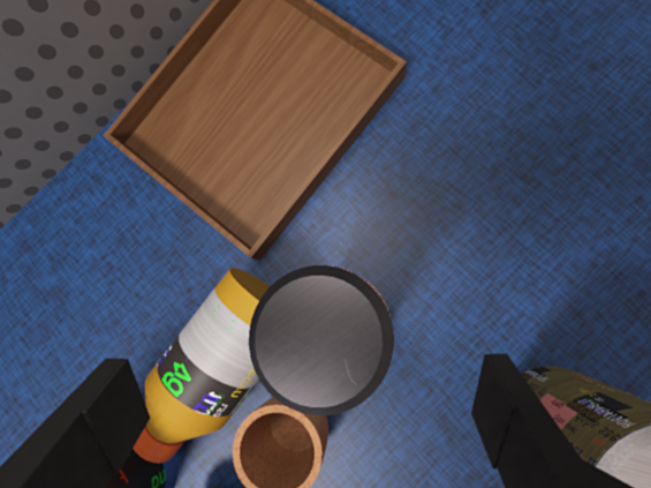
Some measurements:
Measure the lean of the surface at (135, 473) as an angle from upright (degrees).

0

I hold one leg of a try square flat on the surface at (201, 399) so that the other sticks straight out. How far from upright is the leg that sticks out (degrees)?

27

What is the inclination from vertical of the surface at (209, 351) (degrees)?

89

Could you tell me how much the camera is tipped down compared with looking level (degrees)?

77

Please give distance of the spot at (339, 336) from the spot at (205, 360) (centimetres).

11.7

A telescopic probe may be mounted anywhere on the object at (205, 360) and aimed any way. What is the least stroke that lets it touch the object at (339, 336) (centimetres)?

0.4

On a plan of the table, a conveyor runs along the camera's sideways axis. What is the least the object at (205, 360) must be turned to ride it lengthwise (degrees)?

52

